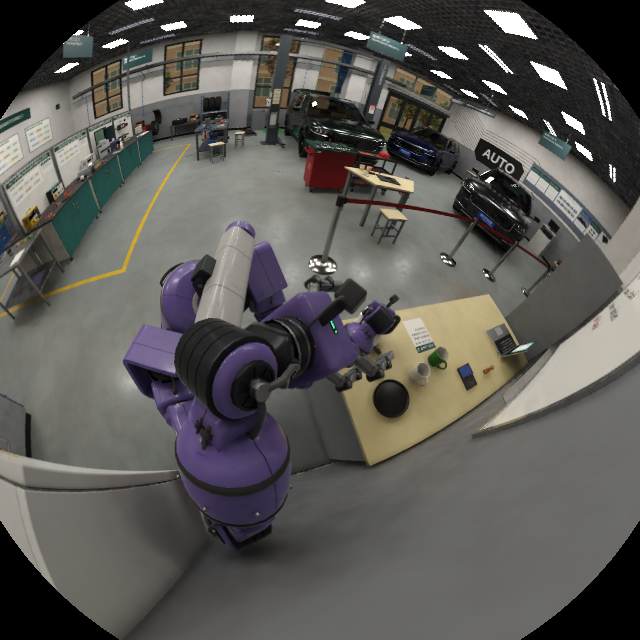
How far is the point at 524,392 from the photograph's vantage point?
1.915 ft

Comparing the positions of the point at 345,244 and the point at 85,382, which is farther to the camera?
the point at 345,244

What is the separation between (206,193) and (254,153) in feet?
8.24

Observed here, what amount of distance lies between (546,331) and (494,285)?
244.5cm

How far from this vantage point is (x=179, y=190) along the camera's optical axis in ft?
9.91

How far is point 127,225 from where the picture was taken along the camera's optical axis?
235.7 cm

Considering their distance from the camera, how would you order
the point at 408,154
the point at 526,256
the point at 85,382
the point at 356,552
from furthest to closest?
the point at 408,154, the point at 526,256, the point at 85,382, the point at 356,552

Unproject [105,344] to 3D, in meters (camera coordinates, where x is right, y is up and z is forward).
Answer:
(-2.017, -0.230, 1.456)

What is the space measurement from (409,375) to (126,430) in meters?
2.02

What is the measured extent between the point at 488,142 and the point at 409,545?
1255.0 centimetres

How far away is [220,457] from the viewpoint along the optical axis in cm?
14.7

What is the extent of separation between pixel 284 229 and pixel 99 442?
3042mm

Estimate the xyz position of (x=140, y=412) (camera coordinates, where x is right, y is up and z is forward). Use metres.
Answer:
(-1.390, -0.716, 1.273)

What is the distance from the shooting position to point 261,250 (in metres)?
0.59

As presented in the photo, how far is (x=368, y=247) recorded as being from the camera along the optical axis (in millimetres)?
2831

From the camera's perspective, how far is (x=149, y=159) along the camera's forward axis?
400.2 centimetres

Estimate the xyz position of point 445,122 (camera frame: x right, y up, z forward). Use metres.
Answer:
(6.644, 10.456, 7.466)

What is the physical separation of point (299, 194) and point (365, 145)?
224.7 cm

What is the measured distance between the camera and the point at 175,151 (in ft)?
14.34

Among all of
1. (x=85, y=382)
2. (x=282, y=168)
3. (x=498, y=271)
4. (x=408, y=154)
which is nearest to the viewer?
(x=85, y=382)

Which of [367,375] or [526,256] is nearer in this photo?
[367,375]

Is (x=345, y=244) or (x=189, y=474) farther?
(x=345, y=244)

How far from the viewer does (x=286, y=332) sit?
7.81 inches
